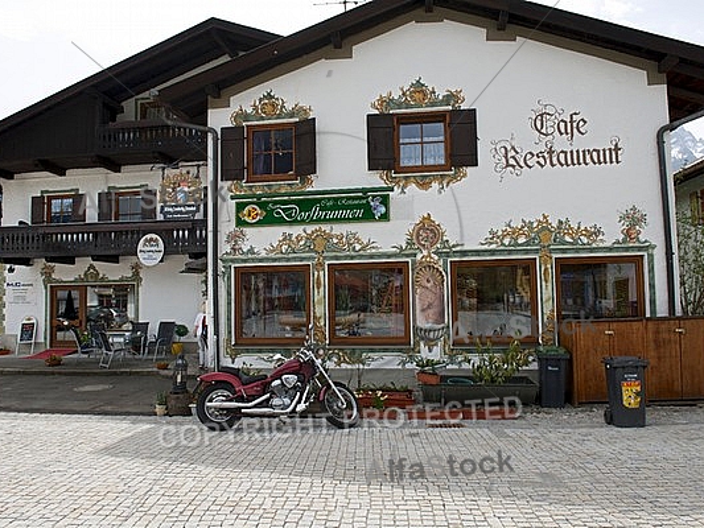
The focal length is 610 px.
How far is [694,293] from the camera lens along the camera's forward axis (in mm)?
11690

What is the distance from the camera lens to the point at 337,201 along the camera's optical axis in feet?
37.7

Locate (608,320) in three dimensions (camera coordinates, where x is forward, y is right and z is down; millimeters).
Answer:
(9669, 4019, 882)

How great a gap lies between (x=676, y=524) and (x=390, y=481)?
2386 mm

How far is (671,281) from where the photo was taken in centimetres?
1063

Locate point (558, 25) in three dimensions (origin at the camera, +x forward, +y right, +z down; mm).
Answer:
(10949, 3667, -4248)

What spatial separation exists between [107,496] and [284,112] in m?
8.30

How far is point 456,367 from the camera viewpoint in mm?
11134

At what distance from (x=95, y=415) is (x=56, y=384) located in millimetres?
3576

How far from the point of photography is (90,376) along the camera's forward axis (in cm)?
1342

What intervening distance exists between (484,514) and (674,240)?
25.3 feet

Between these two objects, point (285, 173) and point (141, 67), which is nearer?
point (285, 173)

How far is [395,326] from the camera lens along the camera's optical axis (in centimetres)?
1138

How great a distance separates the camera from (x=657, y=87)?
11.0m

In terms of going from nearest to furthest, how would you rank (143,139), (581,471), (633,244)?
1. (581,471)
2. (633,244)
3. (143,139)

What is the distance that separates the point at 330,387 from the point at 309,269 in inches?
152

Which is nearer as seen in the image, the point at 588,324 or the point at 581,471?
the point at 581,471

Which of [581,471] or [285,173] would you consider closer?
[581,471]

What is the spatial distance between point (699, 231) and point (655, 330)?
17.5 feet

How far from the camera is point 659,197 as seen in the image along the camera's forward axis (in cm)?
1086

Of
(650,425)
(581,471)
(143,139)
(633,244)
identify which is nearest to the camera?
(581,471)

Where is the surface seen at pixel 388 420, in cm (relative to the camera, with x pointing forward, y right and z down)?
(865, 52, 222)

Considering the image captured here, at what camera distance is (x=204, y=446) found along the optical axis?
7.26 metres
